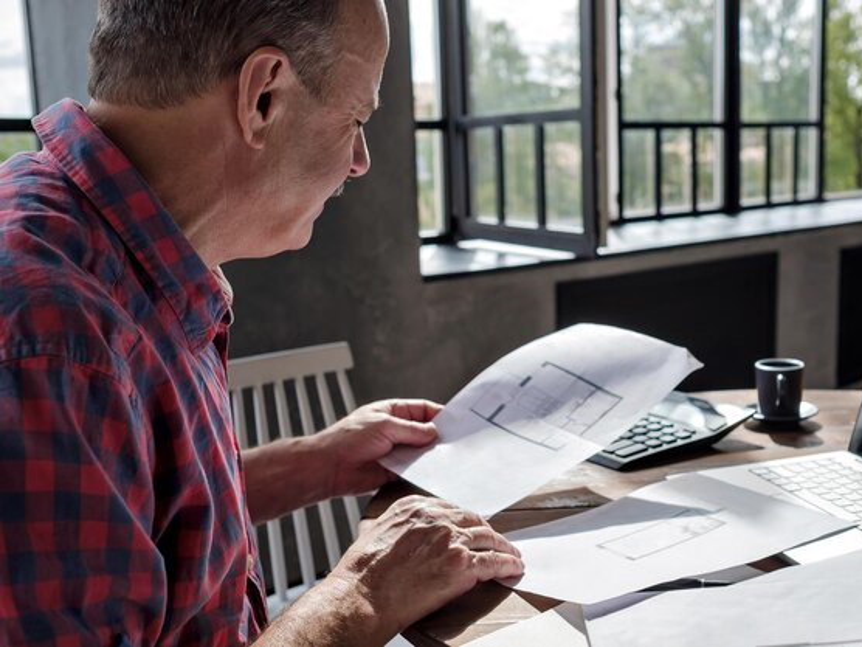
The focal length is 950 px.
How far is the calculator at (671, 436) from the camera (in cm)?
132.3
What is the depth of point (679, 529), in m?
0.979
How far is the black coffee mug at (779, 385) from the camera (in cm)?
140.3
